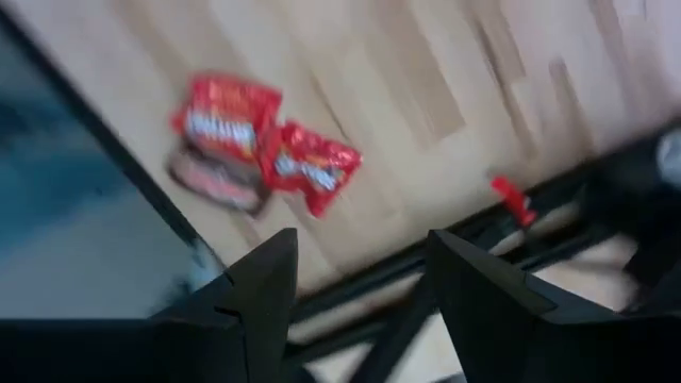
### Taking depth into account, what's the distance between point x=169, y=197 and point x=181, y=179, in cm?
4.2 cm

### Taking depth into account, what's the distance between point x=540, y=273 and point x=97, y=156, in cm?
44.7 cm

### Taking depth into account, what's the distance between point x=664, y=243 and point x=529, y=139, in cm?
12.4 cm

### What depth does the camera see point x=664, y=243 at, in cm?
20.5 cm

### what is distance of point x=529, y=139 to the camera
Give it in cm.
29.9 cm

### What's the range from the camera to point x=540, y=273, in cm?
33.6 cm

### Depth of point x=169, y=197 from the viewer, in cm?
33.8 cm

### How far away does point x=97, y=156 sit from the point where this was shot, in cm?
33.4 cm

